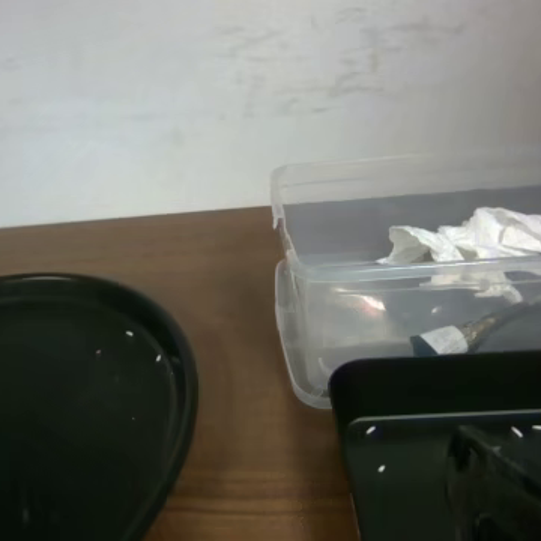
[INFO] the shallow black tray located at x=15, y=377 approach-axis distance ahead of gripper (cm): 23.3
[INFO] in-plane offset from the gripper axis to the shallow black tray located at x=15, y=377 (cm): 15.2 to the left, 16.0 down
